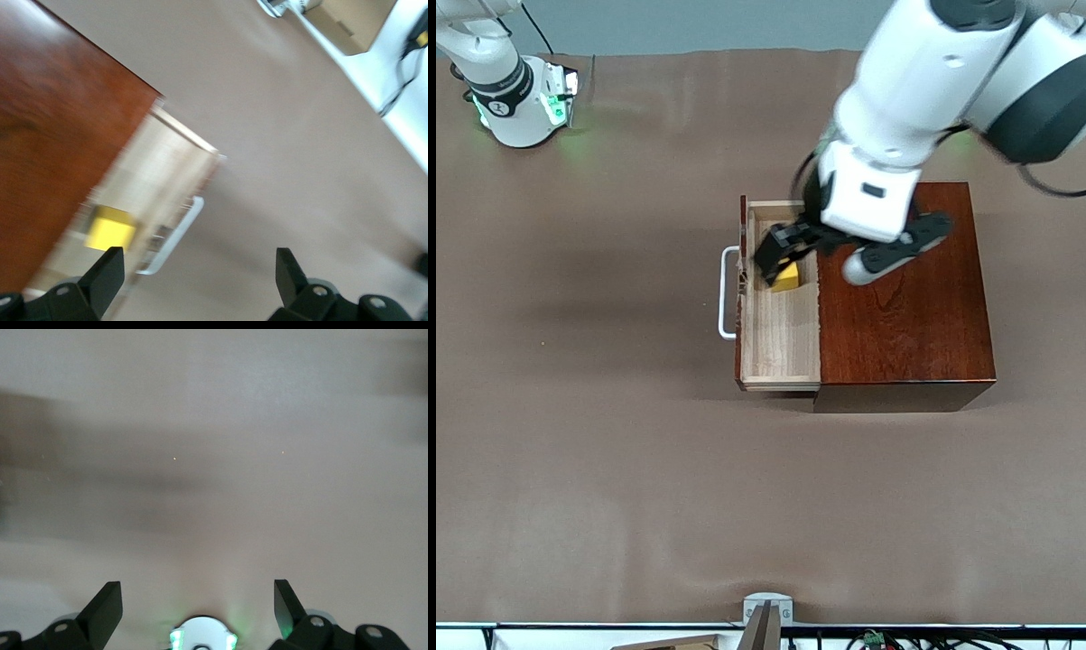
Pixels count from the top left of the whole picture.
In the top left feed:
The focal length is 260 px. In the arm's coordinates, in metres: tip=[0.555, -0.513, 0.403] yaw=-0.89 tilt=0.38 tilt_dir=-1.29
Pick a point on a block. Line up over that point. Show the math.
Block: pixel (110, 227)
Going straight down, the gripper lands at: (142, 152)
Offset right in the image ≈ -0.069 m
Offset up in the image ≈ -0.085 m
Image right, in the arm's axes = (cos(yaw), sin(yaw)) = (cos(-0.89), sin(-0.89)) = (0.629, -0.777)
Image up, in the arm's axes = (-sin(yaw), cos(yaw)) = (0.777, 0.629)
Move = offset right × image right + offset up × image up = -0.069 × (0.629, -0.777) + (-0.085) × (0.777, 0.629) = (-0.109, 0.000) m
New position = tip + move = (0.555, -0.513) + (-0.109, 0.000) = (0.446, -0.513) m
Distance to move = √((-0.109)² + 0.000²) = 0.109 m
Lined up already (within 0.02 m)? 0.109 ≥ 0.02, so no
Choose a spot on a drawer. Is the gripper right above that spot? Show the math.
Drawer: pixel (156, 177)
Going straight down, the gripper lands at: (142, 152)
Offset right in the image ≈ 0.025 m
Offset up in the image ≈ -0.058 m
Image right, in the arm's axes = (cos(yaw), sin(yaw)) = (cos(-0.89), sin(-0.89)) = (0.629, -0.777)
Image up, in the arm's axes = (-sin(yaw), cos(yaw)) = (0.777, 0.629)
Move = offset right × image right + offset up × image up = 0.025 × (0.629, -0.777) + (-0.058) × (0.777, 0.629) = (-0.029, -0.056) m
New position = tip + move = (0.555, -0.513) + (-0.029, -0.056) = (0.526, -0.569) m
Distance to move = √((-0.029)² + (-0.056)²) = 0.063 m
Lined up (within 0.02 m)? 0.063 ≥ 0.02, so no
